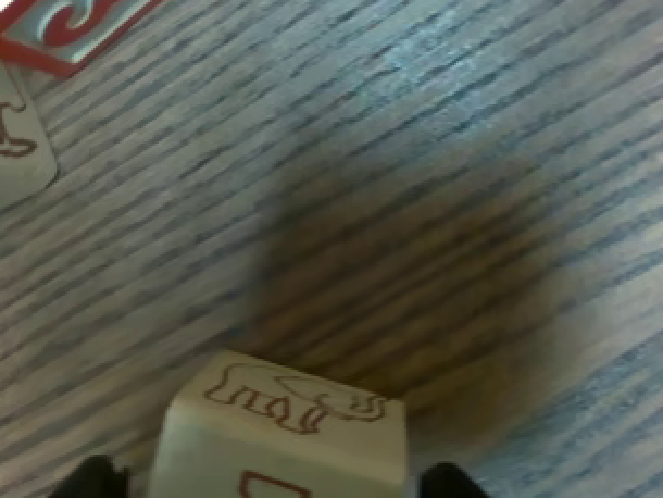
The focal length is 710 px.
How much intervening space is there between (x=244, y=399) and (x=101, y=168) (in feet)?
0.161

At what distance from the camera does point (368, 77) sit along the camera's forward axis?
0.367ft

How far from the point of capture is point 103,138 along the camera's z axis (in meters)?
0.116

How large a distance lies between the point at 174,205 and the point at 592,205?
66 mm

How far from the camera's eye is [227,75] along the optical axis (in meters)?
0.113

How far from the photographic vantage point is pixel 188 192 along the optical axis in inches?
4.54

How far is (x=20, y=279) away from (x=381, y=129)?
0.066 metres

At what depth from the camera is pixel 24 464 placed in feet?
0.397

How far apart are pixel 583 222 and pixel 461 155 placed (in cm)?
2.1

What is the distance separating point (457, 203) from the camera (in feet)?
0.369

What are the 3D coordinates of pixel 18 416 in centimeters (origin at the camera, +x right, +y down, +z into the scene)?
(-5.5, 2.9, 12.0)

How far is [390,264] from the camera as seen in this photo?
11.4 centimetres

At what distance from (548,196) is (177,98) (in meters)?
0.061

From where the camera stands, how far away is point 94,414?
0.391ft

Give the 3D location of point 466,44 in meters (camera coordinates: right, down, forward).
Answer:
(0.021, -0.032, 0.110)

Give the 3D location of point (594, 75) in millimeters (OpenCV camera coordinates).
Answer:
(40, -27, 109)

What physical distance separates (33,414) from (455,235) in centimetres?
7.8

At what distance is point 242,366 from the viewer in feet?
0.355
